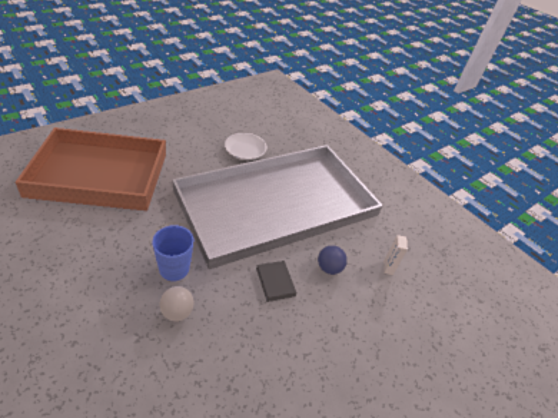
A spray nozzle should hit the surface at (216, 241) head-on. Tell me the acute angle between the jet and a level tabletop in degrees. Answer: 90 degrees
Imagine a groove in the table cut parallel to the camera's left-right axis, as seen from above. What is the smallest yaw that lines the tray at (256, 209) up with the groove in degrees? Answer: 28 degrees
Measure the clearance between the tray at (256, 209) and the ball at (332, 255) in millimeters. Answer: 38 mm
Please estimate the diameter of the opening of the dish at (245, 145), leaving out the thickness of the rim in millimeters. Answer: 72 mm
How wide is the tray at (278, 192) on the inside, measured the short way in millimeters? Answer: 156 mm
